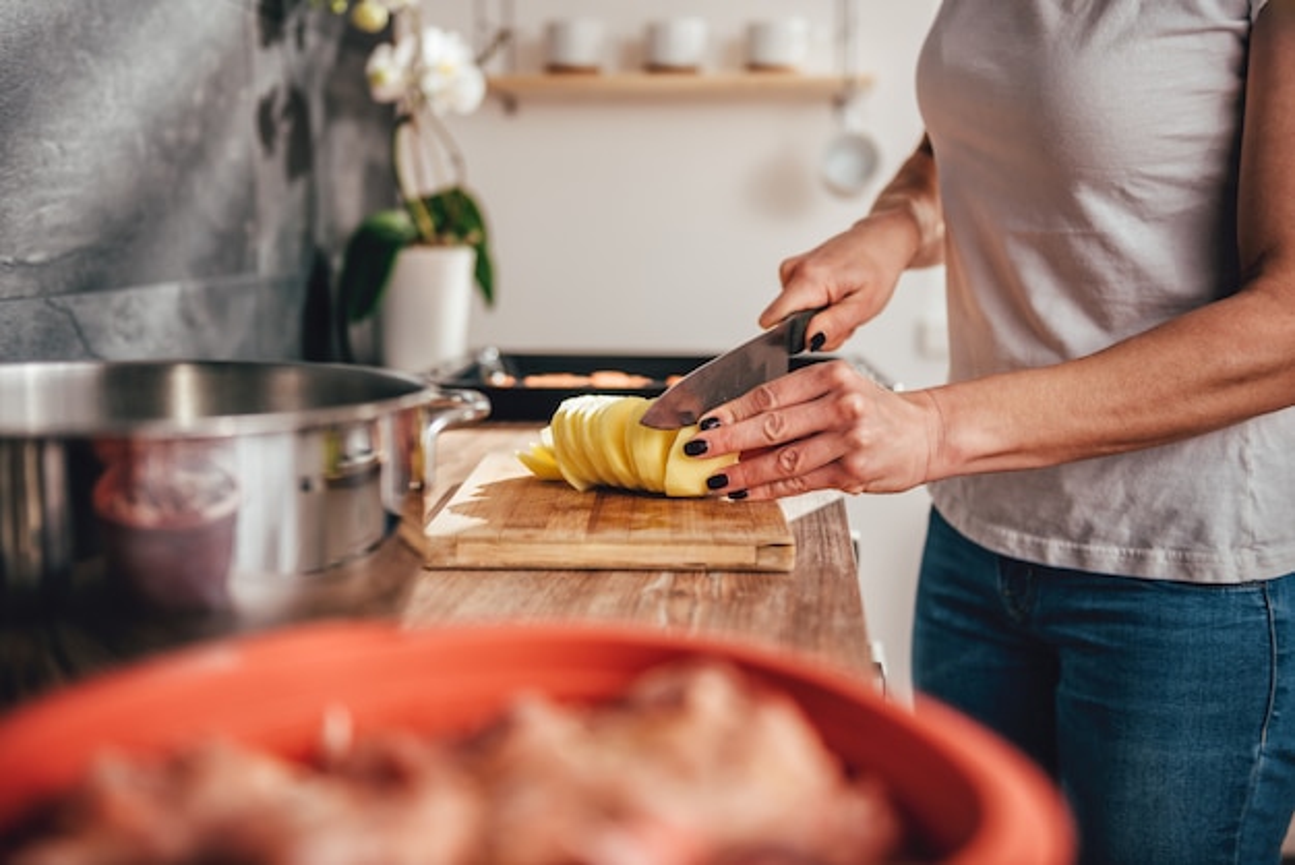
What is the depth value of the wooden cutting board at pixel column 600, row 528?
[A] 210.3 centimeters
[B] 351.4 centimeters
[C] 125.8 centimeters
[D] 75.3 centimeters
[C]
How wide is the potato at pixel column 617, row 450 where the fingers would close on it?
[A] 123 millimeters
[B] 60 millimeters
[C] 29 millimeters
[B]
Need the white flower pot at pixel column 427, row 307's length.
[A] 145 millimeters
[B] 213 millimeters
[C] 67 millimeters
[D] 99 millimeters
[A]
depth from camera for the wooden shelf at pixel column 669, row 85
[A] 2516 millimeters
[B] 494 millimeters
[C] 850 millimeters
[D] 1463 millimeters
[A]
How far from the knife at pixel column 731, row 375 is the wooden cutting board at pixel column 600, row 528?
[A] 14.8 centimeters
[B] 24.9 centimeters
[A]
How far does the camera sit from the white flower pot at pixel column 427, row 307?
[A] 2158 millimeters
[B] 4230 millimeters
[A]
